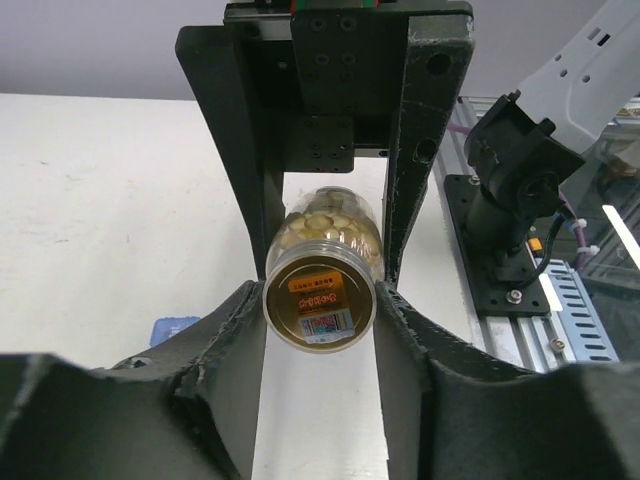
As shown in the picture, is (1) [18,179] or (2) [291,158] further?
(1) [18,179]

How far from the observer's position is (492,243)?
0.394m

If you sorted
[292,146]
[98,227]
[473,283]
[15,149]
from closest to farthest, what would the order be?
[292,146] → [473,283] → [98,227] → [15,149]

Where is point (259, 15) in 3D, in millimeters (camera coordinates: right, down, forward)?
(-22, -82, 139)

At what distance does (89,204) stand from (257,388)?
0.414 metres

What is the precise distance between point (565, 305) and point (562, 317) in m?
0.016

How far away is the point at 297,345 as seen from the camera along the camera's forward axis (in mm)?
142

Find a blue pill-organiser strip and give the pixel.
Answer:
(175,328)

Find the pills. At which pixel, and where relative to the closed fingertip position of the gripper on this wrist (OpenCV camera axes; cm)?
(326, 225), offset (0.2, -2.5, 0.5)

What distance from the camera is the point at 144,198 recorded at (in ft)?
1.493

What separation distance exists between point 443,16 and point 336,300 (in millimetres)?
100

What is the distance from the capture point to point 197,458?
0.233 ft

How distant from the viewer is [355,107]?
0.168m

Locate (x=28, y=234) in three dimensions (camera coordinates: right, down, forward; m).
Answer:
(-0.313, -0.010, 0.415)

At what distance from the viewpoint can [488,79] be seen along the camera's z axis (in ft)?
1.987

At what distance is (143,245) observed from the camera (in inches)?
16.10

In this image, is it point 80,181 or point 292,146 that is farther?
point 80,181

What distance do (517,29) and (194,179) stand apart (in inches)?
19.46

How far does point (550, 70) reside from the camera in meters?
0.303
